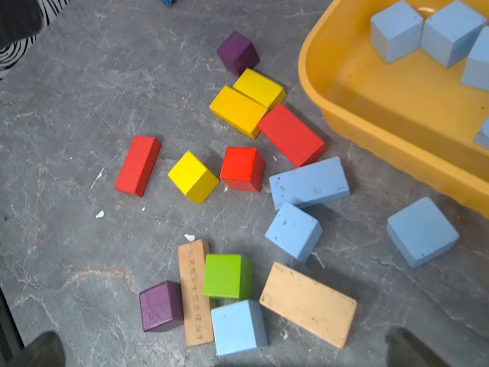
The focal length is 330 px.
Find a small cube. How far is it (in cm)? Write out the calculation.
Position in the image: (293, 231)
Endpoints: (283, 250), (306, 212)
Apparent size = √((306 − 283)² + (250 − 212)²) = 44 px
Physical size ≈ 3.1 cm
Distance from the camera = focal length × physical size / apparent size = 330 × 3.1 / 44 = 23.2 cm
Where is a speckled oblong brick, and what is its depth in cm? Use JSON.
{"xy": [308, 182], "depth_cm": 27.1}
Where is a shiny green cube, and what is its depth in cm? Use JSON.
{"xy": [226, 275], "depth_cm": 25.2}
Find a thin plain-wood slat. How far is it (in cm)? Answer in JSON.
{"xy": [196, 292], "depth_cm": 27.2}
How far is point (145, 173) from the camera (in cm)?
34.9
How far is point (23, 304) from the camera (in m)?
0.356
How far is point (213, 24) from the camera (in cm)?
41.2
